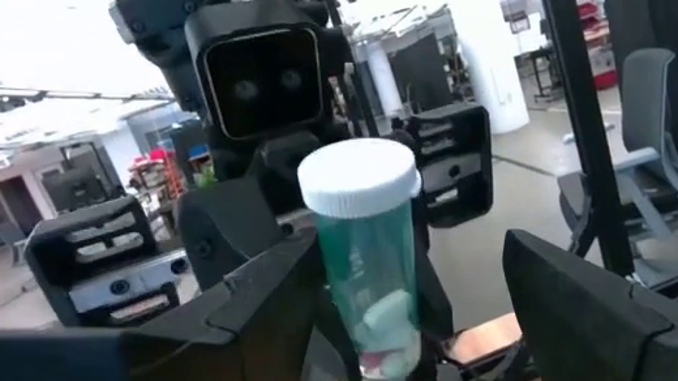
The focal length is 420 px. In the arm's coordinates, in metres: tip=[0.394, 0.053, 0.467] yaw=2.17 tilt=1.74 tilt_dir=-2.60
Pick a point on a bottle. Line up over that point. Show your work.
Bottle: at (369, 278)
Going straight down, the gripper lands at: (421, 249)
Error right in the picture ≈ -0.014 m
Error up in the picture ≈ 0.000 m
Picture right, in the arm's axes = (cos(yaw), sin(yaw)) = (cos(2.17), sin(2.17)) = (-0.564, 0.826)
Picture up, in the arm's axes = (-sin(yaw), cos(yaw)) = (-0.826, -0.564)
Move = error right · picture right + error up · picture up = -0.014 · (-0.564, 0.826) + 0.000 · (-0.826, -0.564) = (0.008, -0.012) m
New position = tip + move = (0.394, 0.053) + (0.008, -0.012) = (0.402, 0.041) m
Distance to move = √(0.008² + (-0.012)²) = 0.014 m
Lined up to begin with (within 0.02 m)? 0.014 < 0.02, so yes
